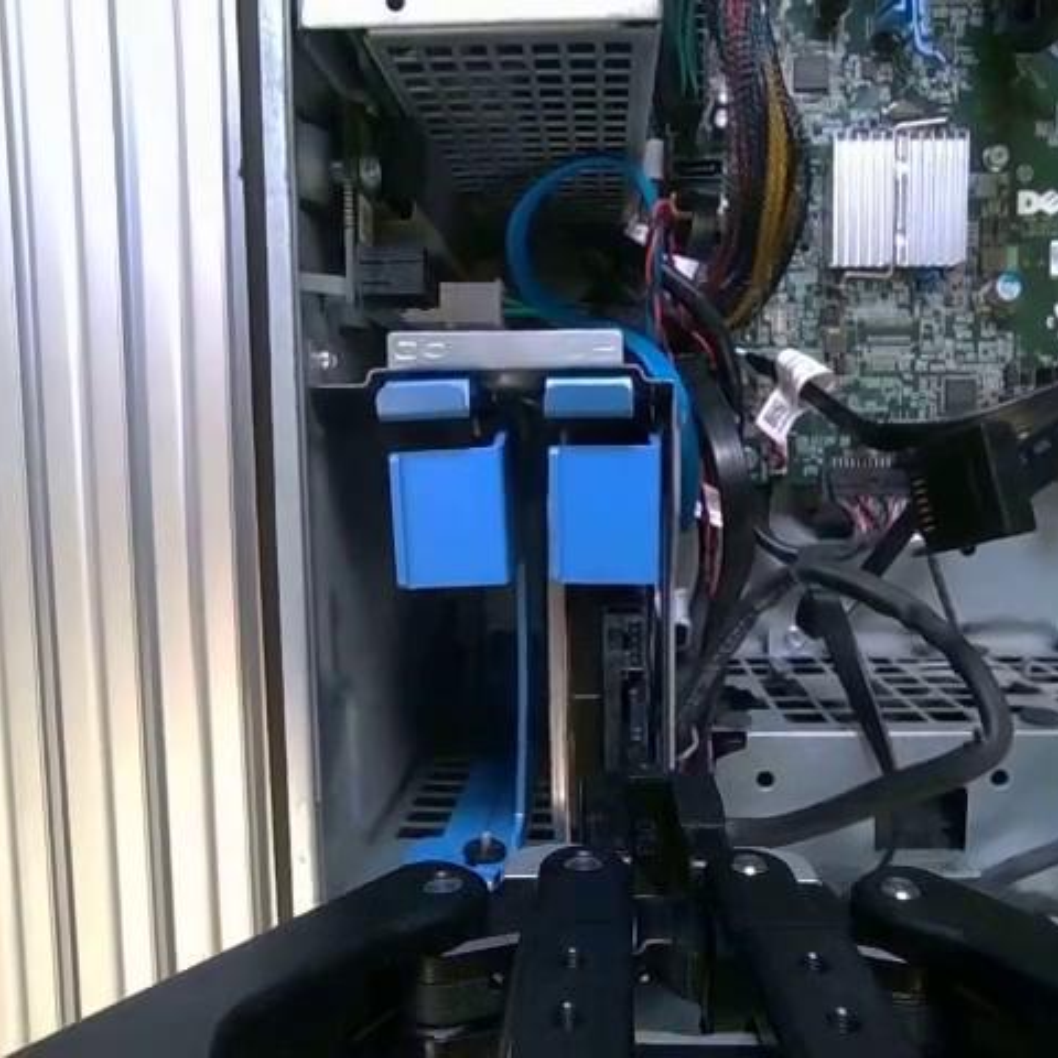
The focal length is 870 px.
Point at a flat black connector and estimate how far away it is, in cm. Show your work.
Location: (966, 492)
Edges: (956, 432), (982, 543)
Apparent size = sqrt((982 - 956)^2 + (543 - 432)^2) = 114 px
Actual size ≈ 1.4 cm
Depth = focal length * actual size / apparent size = 870 * 1.4 / 114 = 10.7 cm
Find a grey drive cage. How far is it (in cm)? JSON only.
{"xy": [512, 351], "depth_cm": 16.1}
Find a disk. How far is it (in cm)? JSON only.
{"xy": [602, 514], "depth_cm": 16.3}
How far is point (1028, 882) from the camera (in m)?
0.216
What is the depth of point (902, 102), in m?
0.283
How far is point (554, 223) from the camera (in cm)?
23.7
